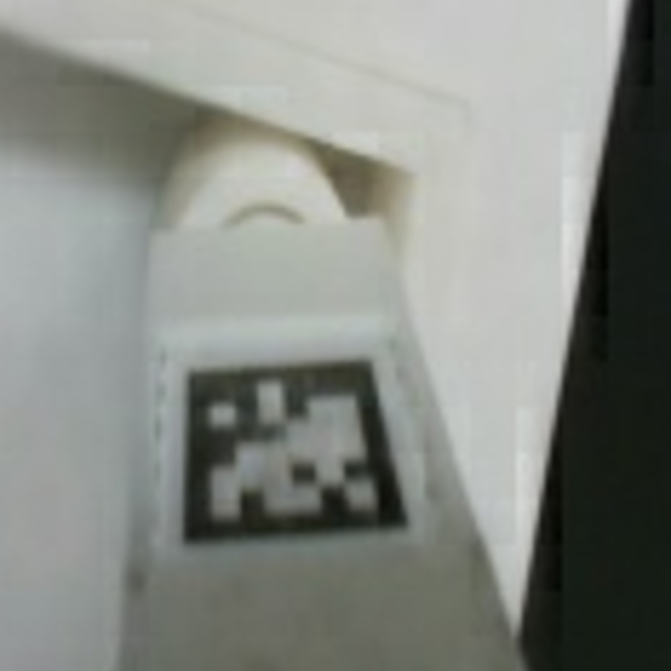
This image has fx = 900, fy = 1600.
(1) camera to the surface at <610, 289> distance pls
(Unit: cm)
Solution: 17.3 cm
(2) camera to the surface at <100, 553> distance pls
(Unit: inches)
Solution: 6.4 in
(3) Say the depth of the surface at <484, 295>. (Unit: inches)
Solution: 5.4 in
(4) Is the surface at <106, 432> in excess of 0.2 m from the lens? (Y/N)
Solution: N
